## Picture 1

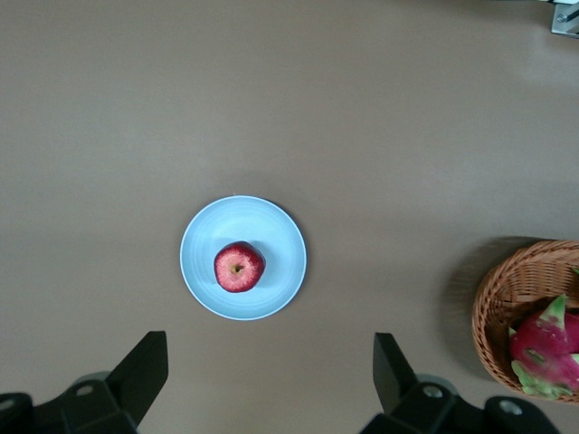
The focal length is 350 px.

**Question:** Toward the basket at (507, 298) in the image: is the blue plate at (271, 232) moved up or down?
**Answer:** down

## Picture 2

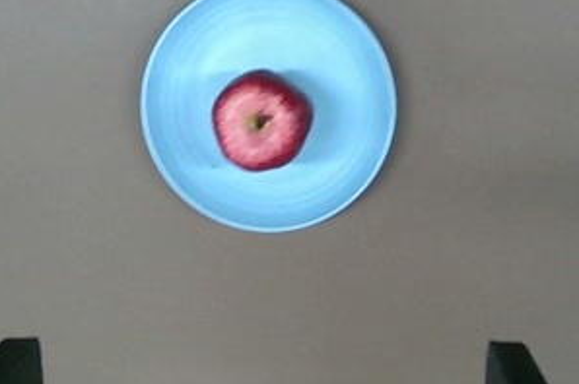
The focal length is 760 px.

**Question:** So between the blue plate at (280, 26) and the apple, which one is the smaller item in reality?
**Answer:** apple

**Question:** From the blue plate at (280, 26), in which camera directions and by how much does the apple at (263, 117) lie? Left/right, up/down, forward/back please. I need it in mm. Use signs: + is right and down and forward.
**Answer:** (-10, 71, -66)

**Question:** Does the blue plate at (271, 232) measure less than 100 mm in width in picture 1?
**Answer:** no

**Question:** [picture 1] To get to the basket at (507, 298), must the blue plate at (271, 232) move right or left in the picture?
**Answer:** right

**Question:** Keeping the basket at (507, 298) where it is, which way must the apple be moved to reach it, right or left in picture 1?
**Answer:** right

